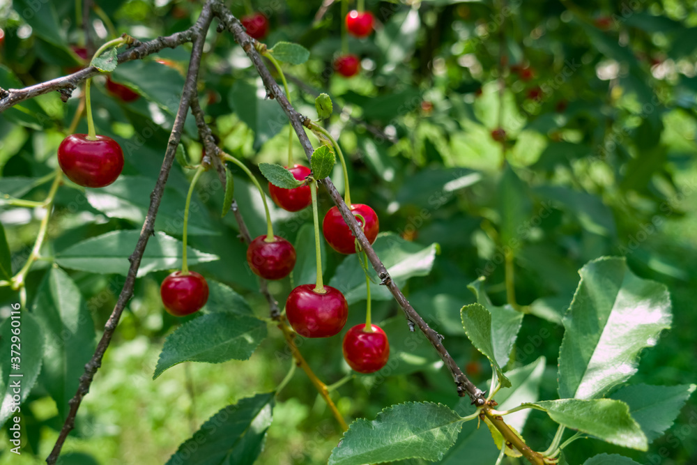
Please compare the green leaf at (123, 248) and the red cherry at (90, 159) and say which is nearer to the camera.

red cherry

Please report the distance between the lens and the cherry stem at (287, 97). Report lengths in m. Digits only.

0.217

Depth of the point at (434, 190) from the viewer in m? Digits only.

0.339

